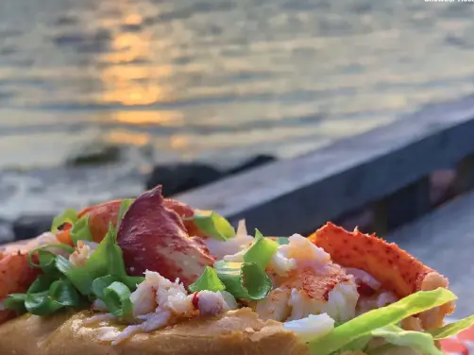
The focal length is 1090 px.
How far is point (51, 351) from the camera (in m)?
0.31
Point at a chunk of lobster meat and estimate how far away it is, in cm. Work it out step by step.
Location: (383, 265)
Endpoints: (321, 228), (453, 307)
Span in pixels = sqrt((453 - 321)^2 + (307 - 228)^2) = 154 px
True span ≈ 4.4 cm
Depth = focal length * true span / span in pixels = 1090 * 4.4 / 154 = 31.1 cm
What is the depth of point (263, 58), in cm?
43.9
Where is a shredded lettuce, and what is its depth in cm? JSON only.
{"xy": [397, 334], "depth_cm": 28.5}
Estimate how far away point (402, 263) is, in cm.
30.7
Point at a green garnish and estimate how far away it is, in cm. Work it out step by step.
Location: (379, 320)
Endpoints: (311, 348), (452, 292)
Span in pixels = sqrt((452 - 311)^2 + (348 - 292)^2) = 152 px
True span ≈ 4.0 cm
Depth = focal length * true span / span in pixels = 1090 * 4.0 / 152 = 28.7 cm
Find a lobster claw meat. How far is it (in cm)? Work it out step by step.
Location: (160, 241)
Endpoints: (126, 211), (199, 276)
Span in pixels = sqrt((199 - 126)^2 + (276 - 211)^2) = 98 px
True span ≈ 2.8 cm
Depth = focal length * true span / span in pixels = 1090 * 2.8 / 98 = 31.1 cm
